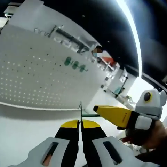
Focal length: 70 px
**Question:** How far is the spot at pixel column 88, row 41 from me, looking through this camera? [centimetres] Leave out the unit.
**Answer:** 297.5

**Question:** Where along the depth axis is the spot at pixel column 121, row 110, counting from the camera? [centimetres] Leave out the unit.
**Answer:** 8.2

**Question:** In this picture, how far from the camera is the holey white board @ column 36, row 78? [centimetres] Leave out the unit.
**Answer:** 27.9

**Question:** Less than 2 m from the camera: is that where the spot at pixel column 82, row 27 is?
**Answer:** no

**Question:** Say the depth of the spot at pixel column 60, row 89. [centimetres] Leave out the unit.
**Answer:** 39.1

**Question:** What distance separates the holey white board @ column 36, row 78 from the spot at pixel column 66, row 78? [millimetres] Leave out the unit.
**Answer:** 156

